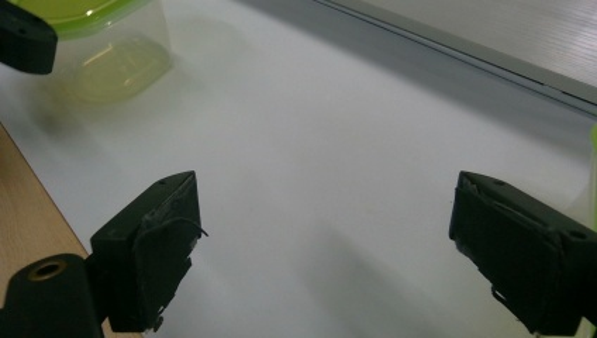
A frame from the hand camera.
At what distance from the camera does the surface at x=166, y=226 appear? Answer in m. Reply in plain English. The camera is separated from the surface at x=166, y=226 by 0.075 m.
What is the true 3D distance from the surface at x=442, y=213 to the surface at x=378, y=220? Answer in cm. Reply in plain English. A straight line from the surface at x=442, y=213 to the surface at x=378, y=220 would be 3.3 cm long.
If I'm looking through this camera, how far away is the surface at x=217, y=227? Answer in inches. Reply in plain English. The distance between the lens and the surface at x=217, y=227 is 6.2 in.
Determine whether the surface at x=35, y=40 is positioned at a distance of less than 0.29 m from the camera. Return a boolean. true
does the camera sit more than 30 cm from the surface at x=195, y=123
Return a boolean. false
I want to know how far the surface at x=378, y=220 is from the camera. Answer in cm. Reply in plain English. The distance from the camera to the surface at x=378, y=220 is 15.3 cm.
